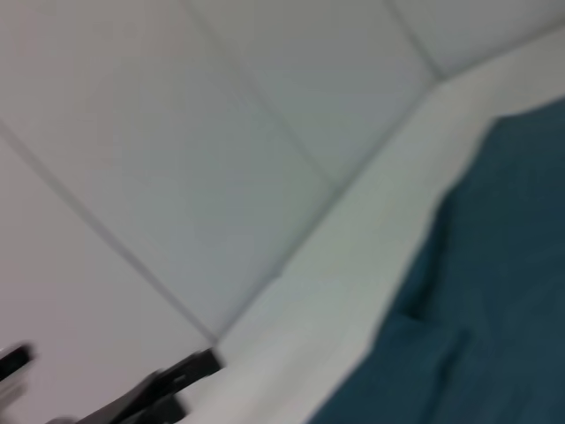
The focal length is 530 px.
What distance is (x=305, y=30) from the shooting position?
3.536ft

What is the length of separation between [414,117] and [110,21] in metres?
0.576

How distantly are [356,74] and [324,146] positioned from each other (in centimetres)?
17.6

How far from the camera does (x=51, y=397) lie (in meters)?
0.807

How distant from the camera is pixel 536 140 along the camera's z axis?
0.642m

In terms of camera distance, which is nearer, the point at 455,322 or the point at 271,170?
the point at 455,322

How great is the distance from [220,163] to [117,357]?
374 millimetres

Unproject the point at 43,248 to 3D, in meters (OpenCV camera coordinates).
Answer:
(-0.374, 0.052, 0.828)

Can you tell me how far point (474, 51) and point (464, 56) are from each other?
0.023m

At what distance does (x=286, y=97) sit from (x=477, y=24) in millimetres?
387

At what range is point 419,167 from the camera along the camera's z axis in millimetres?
837

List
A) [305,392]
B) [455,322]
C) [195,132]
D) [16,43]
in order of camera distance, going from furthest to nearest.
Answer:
1. [195,132]
2. [16,43]
3. [305,392]
4. [455,322]

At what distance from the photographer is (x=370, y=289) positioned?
65.5 centimetres

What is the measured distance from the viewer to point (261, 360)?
72.3 centimetres

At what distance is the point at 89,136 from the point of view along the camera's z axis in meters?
0.870

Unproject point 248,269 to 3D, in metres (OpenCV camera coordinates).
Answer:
(-0.073, 0.102, 0.996)

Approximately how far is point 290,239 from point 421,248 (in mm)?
435

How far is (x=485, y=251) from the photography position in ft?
1.786

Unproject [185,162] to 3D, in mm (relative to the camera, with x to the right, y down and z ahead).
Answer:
(-180, -94, 948)

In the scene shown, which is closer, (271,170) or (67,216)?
(67,216)

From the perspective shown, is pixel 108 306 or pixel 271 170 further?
pixel 271 170

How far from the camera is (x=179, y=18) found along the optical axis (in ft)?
3.128

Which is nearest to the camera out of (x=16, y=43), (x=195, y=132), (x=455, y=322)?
(x=455, y=322)
